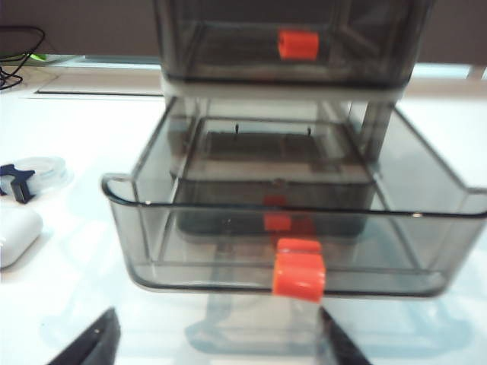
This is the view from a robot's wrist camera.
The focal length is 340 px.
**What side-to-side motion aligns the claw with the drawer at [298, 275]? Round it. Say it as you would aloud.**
Right by one inch

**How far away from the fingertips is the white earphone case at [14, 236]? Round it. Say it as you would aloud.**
Seven inches

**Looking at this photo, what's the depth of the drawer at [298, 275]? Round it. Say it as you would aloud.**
Four inches

